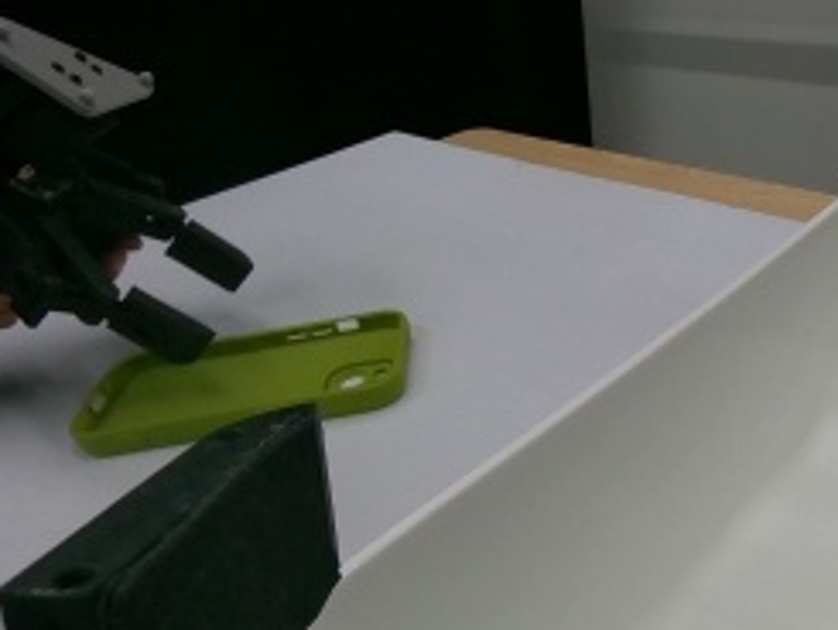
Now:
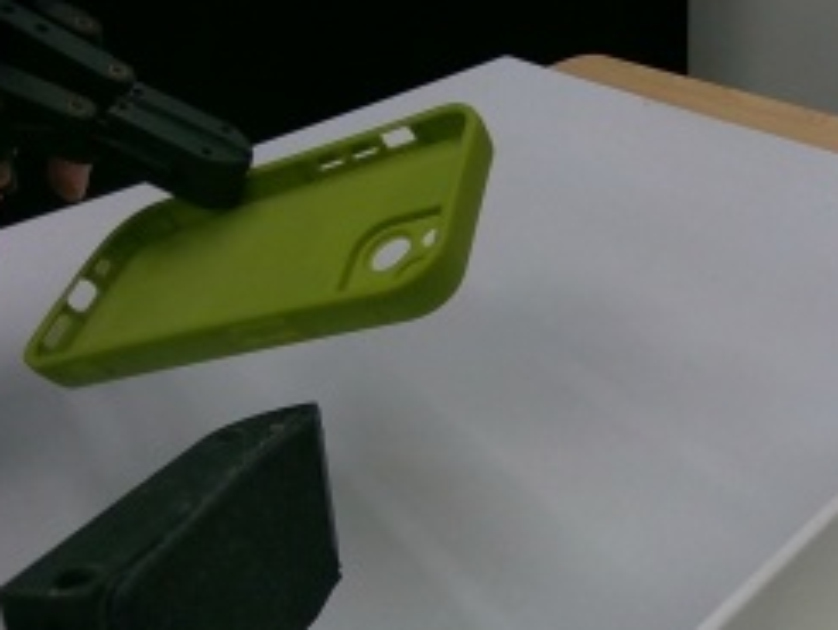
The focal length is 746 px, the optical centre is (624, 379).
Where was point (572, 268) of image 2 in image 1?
[436, 306]
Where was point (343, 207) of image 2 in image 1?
moved
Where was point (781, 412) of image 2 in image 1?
hidden
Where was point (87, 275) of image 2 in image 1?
moved
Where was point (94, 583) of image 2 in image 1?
on the gripper
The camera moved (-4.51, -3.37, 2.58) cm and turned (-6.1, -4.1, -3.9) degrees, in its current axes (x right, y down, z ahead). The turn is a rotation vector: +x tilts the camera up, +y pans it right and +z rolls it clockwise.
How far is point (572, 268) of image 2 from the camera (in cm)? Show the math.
In image 1: (436, 306)
Lens distortion: small
With the camera's turn undone = (436, 306) rotated by (6.1, 4.1, 3.9) degrees = (497, 215)
Shift in x = 497 - 572 = -75 px
Pixels from centre = 497 - 624 = -127 px
Depth = (focal length * move right - pixels from centre * move ahead) / shift = (746 * (-4.51) - (-127) * 2.58) / (-75) = (-3364.46 - (-327.66)) / (-75) = -3036.8 / (-75) = 40.5 cm
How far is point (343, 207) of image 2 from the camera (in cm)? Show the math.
In image 1: it moved, so can't triangulate
Depth ~ 22.7 cm
